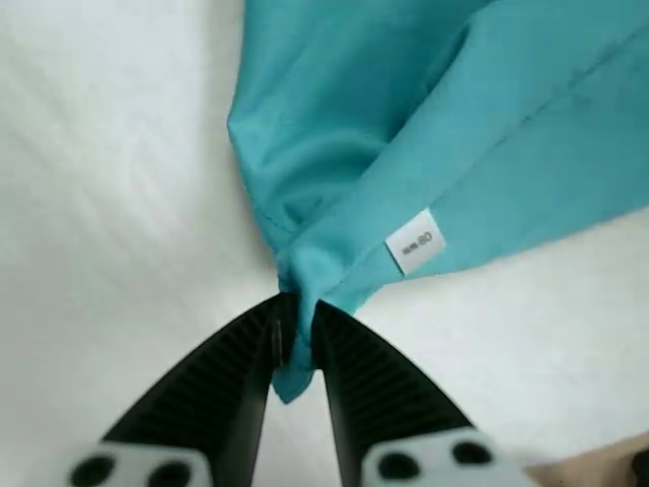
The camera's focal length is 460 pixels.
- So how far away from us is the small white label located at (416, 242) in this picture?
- 148mm
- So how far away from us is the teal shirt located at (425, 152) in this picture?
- 137mm
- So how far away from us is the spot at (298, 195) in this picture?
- 145mm
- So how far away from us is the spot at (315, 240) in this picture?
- 140mm
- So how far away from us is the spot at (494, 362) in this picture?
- 171mm
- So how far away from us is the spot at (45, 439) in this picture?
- 197mm
